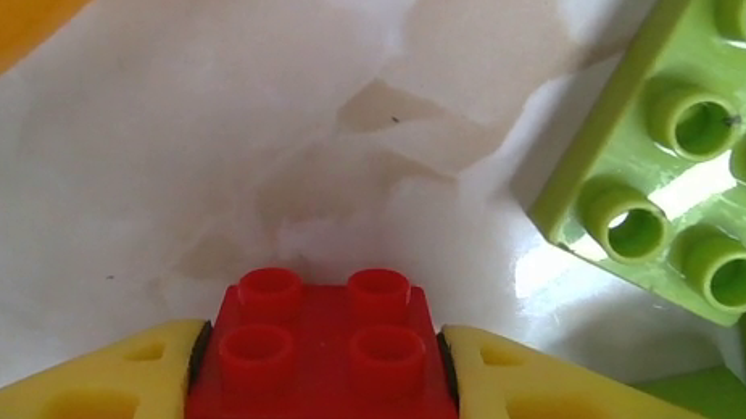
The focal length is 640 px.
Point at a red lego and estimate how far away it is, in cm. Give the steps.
Pixel: (319, 405)
Endpoints: (192, 389), (448, 389)
Size in the image = 448 - 192 = 256 px
Real size: about 2.9 cm
Depth = focal length * real size / size in the image = 640 * 2.9 / 256 = 7.2 cm
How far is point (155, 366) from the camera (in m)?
0.076
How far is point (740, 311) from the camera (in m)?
0.086
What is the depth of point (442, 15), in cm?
9.3
